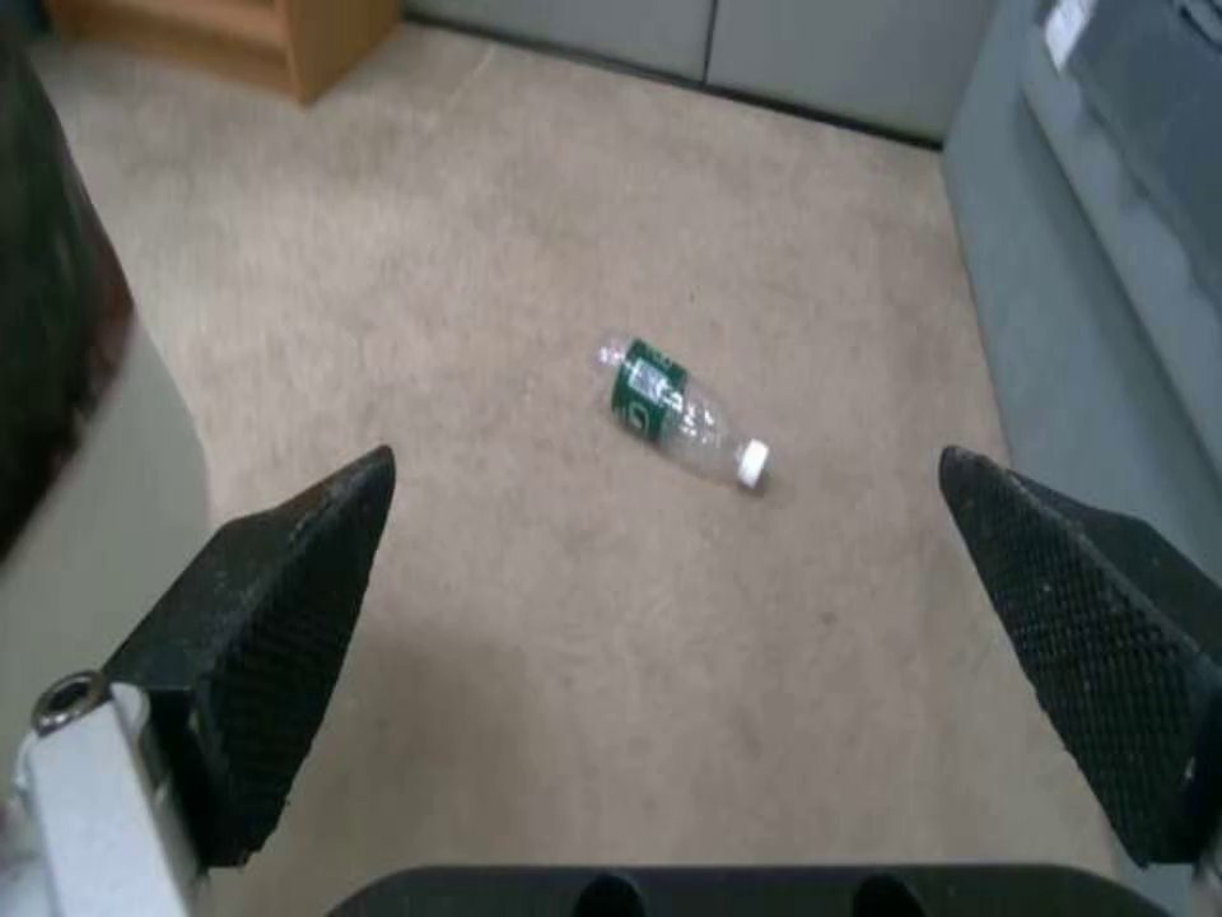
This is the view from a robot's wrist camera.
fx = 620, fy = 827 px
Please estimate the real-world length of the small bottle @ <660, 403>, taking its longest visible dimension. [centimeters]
21.1
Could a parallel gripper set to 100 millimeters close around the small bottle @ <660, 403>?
Yes
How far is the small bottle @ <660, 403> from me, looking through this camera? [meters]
0.609
